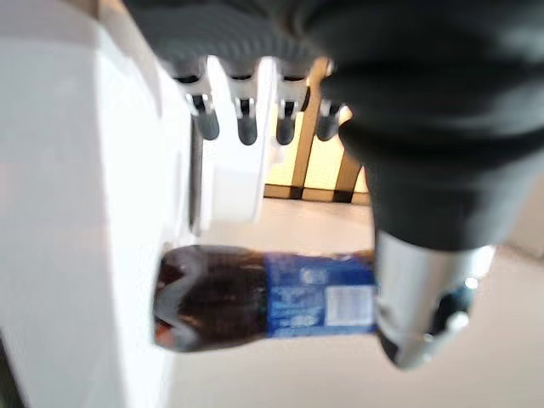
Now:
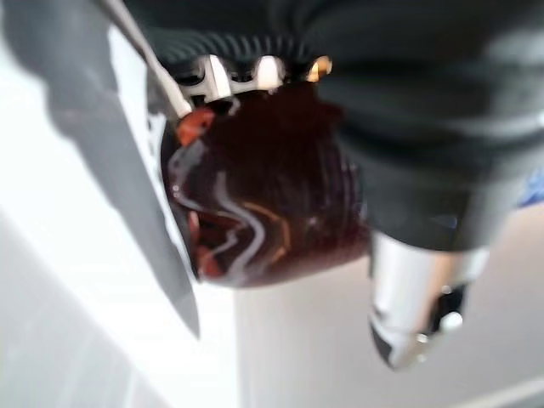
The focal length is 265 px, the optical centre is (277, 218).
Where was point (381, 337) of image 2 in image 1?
on the gripper
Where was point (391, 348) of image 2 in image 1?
on the gripper
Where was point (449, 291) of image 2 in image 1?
on the gripper
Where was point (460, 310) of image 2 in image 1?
on the gripper
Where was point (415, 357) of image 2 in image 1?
on the gripper
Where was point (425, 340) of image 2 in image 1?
on the gripper
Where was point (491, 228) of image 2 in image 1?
on the gripper
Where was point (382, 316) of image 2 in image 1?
on the gripper
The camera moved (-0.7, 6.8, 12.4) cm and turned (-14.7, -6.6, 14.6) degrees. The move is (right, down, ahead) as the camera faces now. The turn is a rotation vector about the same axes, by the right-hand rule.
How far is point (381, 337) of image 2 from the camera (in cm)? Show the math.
Same point in image 1: it moves with the camera, so can't triangulate
Depth by eye ≈ 9.1 cm
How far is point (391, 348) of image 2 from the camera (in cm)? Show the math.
Same point in image 1: it moves with the camera, so can't triangulate
Depth by eye ≈ 9.2 cm
